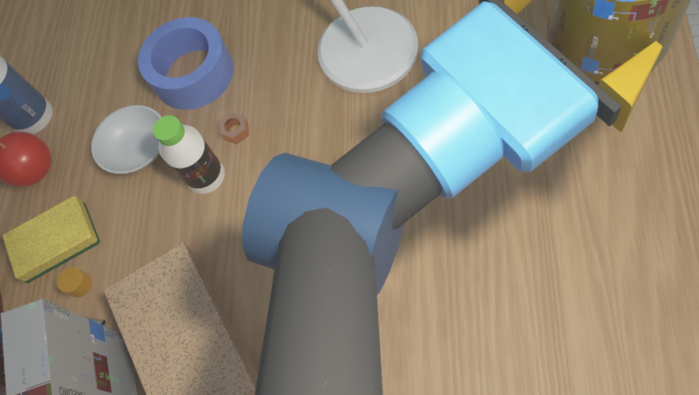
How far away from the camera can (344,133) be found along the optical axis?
0.773 m

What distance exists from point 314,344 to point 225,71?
0.595 metres

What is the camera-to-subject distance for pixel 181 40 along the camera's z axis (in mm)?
838

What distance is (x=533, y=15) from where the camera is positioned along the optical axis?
0.801m

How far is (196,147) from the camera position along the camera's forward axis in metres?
0.697

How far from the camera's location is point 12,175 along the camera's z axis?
2.509 feet

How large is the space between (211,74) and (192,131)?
4.67 inches

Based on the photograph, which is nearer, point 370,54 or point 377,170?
point 377,170

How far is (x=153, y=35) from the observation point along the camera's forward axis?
0.819 meters

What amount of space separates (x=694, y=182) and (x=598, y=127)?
0.116m

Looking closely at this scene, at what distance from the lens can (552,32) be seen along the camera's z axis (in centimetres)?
43.6

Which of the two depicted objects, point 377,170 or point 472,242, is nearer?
point 377,170

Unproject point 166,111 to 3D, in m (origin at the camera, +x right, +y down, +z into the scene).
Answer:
(-0.237, -0.112, 0.827)

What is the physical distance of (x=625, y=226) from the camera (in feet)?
2.215

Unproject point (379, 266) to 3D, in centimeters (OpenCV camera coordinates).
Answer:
(1.8, 4.2, 39.2)

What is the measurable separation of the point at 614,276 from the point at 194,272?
43.9cm

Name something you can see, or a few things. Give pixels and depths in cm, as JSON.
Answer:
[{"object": "bottle", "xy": [189, 155], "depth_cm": 69.3}, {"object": "cylinder", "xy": [74, 281], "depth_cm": 72.1}]

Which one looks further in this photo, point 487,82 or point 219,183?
point 219,183
